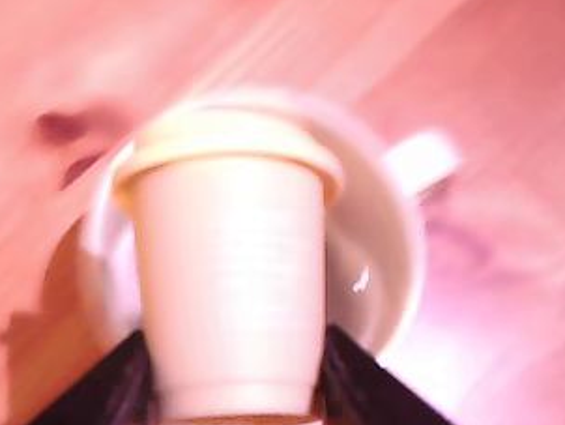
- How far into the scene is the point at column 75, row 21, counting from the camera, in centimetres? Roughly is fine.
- 29 centimetres
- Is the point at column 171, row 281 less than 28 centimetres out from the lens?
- yes
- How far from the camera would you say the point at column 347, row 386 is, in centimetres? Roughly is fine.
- 11 centimetres
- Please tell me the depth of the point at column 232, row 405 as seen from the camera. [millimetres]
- 113 millimetres
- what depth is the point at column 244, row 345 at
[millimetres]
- 115 millimetres
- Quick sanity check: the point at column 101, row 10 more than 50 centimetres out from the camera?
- no
